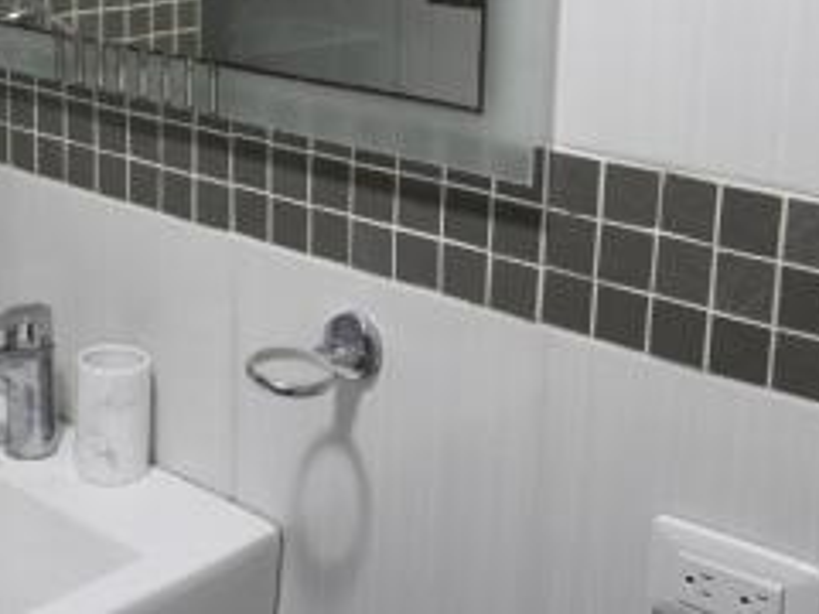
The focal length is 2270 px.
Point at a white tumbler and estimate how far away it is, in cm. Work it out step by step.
Location: (114, 414)
Opposite edges: (110, 486), (114, 346)
Span in the image = √((114 − 110)² + (486 − 346)²) = 140 px
Actual span ≈ 11.7 cm
Distance = focal length × actual span ÷ span in the image = 2270 × 11.7 ÷ 140 = 189.7 cm
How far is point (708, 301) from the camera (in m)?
1.565
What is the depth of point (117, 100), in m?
1.927
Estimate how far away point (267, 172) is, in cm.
180.8
